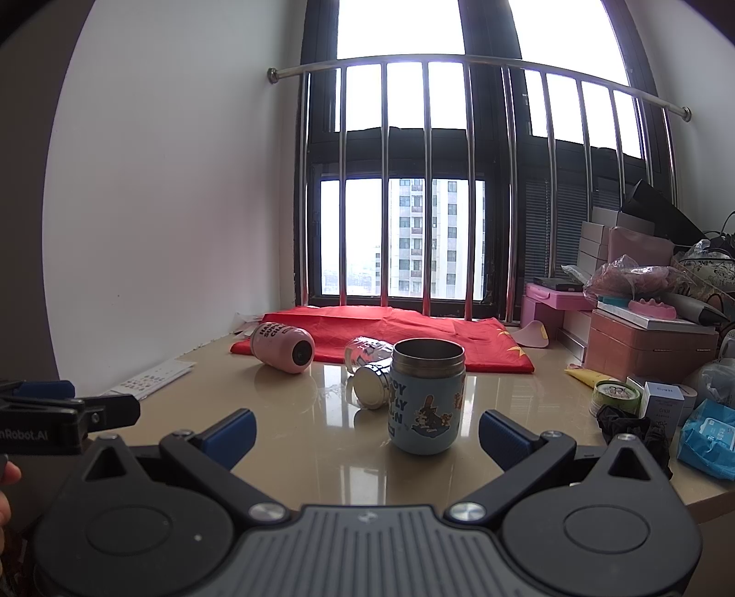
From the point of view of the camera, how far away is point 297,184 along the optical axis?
3.483 ft

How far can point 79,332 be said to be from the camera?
0.413 meters

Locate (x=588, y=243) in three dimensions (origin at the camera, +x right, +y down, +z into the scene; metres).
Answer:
(0.621, -0.249, 0.809)

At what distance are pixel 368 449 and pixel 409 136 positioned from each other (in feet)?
3.056

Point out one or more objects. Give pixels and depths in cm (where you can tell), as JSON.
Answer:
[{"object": "blue printed cup", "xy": [426, 397], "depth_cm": 33.0}, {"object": "red cloth", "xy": [391, 333]}, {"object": "clear glass", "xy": [368, 352]}, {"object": "pink cup", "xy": [283, 348], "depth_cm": 57.7}, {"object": "steel cup", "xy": [370, 385], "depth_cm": 46.2}, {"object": "blue packet", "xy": [708, 434]}]

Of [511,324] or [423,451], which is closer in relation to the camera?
[423,451]

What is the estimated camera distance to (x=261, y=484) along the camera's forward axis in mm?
307

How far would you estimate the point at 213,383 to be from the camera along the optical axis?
1.803 ft

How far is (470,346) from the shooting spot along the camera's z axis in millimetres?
759

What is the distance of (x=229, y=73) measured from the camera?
0.694m

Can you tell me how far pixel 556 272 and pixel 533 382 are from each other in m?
0.546

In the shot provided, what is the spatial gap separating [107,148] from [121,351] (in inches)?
14.89

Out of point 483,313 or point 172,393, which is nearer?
point 172,393

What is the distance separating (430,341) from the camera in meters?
0.395

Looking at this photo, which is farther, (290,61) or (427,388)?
(290,61)

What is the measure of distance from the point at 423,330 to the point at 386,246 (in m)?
0.336

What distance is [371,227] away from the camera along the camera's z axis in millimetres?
1053

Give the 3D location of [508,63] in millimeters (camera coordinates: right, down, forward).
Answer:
(441, -856, 772)
